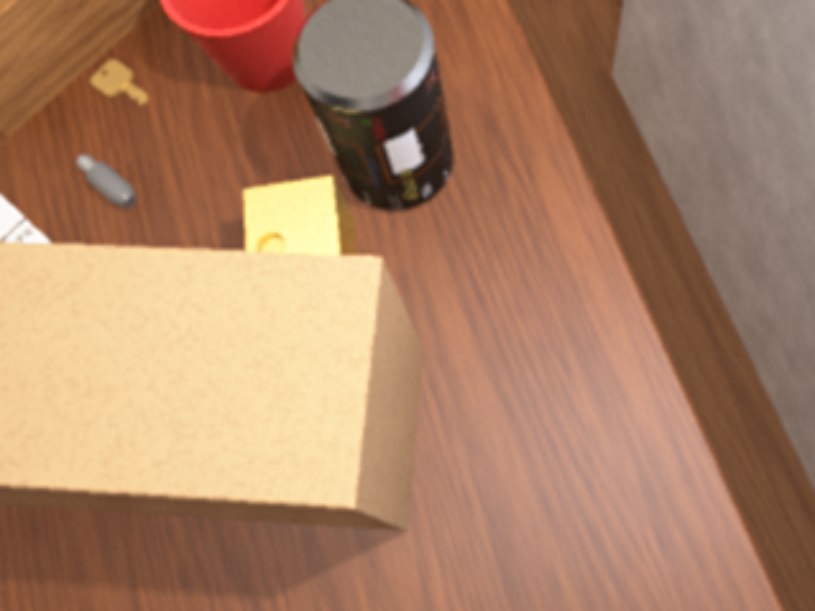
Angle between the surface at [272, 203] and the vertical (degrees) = 90°
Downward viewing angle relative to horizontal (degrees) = 71°
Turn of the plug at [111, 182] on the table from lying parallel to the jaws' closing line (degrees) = 42°
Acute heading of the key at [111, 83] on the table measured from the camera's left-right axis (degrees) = 38°
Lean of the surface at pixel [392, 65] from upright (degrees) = 90°
